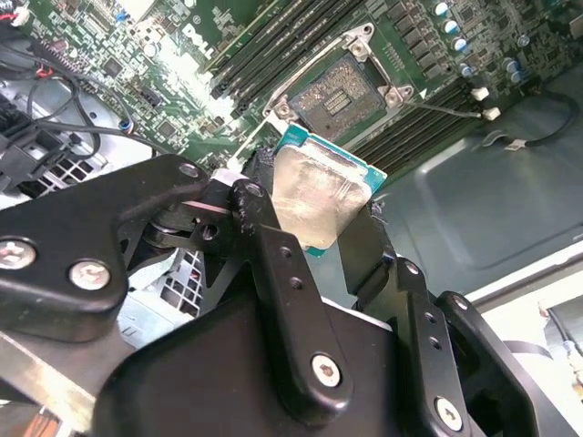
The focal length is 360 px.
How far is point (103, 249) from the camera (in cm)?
6.6
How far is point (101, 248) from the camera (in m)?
0.066
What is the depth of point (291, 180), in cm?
14.3
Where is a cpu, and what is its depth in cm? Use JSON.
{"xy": [319, 193], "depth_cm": 14.6}
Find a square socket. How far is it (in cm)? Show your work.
Position in the image: (345, 96)
Opposite edges: (319, 76), (355, 125)
Apparent size = √((355 - 319)² + (125 - 76)²) = 61 px
Real size ≈ 4.8 cm
Depth = focal length · real size / apparent size = 360 · 4.8 / 61 = 28.3 cm
